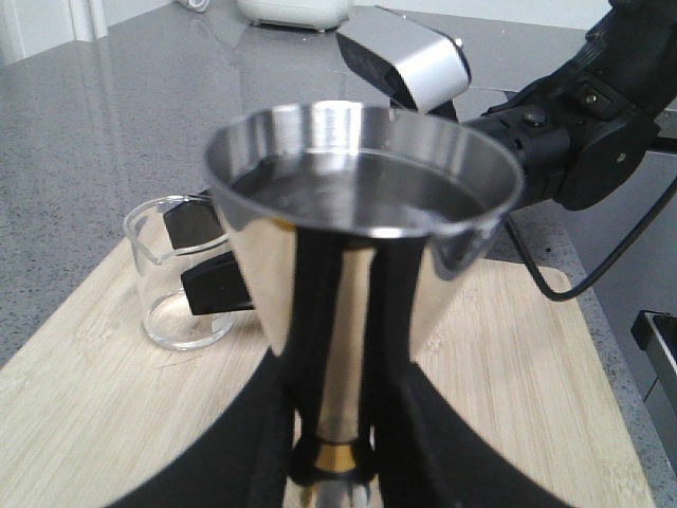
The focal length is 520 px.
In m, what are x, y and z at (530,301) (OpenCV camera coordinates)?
(0.113, 0.040, 0.308)

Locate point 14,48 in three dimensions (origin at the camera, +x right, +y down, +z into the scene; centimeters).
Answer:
(-41.3, -23.4, 66.9)

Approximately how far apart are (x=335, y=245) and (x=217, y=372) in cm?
19.9

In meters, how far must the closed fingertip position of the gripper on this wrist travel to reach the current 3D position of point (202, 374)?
0.144

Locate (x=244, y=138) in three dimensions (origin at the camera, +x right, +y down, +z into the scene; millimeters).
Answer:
(-17, -17, 95)

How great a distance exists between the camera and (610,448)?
226mm

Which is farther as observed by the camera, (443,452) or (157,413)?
(157,413)

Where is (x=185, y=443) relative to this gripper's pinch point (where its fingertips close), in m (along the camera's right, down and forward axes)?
(-0.061, 0.052, 0.096)

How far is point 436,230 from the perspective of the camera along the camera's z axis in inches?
2.54

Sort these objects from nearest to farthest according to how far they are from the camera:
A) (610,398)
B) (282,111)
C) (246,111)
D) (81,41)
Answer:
1. (282,111)
2. (610,398)
3. (246,111)
4. (81,41)

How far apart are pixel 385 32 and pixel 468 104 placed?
487mm

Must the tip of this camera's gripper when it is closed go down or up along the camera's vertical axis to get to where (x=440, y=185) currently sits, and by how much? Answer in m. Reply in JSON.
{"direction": "up", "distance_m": 0.042}

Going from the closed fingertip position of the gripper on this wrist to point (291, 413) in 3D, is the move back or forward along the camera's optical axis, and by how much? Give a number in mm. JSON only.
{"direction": "back", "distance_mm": 27}

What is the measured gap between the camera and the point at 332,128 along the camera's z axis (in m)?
0.105

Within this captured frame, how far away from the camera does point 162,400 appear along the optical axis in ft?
0.749

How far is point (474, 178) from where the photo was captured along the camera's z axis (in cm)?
9.7

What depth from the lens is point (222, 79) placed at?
0.671 metres

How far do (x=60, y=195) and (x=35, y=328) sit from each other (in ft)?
0.493

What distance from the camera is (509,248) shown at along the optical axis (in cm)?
39.1

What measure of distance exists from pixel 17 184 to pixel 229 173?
15.49 inches

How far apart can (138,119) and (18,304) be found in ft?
0.956

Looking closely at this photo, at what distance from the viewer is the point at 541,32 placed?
1133 mm

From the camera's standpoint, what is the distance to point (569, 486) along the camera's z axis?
0.688 ft

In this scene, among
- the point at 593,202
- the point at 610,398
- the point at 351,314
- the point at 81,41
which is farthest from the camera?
the point at 81,41

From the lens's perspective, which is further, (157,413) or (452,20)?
(452,20)

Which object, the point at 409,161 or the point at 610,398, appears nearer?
the point at 409,161

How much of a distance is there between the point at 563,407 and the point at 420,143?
0.625 feet
